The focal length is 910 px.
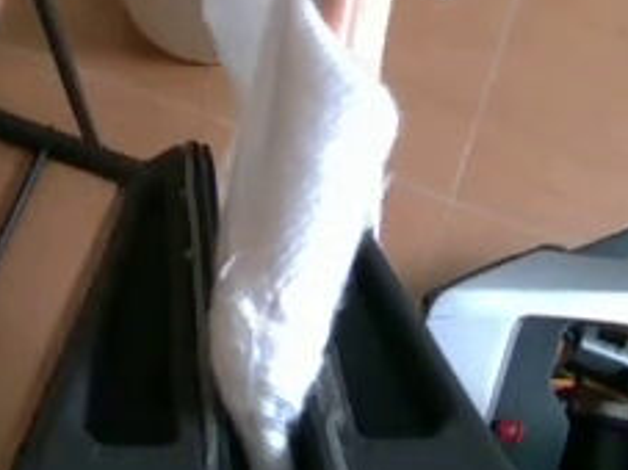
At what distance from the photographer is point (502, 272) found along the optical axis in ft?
3.539

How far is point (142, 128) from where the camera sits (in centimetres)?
137.5

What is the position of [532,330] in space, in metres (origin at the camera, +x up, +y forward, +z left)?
(-0.110, 1.095, -0.245)

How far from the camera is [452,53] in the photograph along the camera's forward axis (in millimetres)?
1451

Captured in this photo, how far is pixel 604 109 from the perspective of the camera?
142.6 cm

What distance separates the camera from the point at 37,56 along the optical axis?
4.523ft

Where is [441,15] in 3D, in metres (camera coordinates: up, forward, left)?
(0.352, 1.470, -0.195)

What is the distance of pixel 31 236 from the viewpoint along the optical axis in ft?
4.261

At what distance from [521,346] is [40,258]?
26.72 inches

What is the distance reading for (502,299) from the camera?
106.5cm

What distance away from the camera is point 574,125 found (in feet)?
4.645

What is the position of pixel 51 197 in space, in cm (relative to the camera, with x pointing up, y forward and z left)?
(5.7, 131.8, 40.1)

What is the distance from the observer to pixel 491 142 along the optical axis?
140.7cm
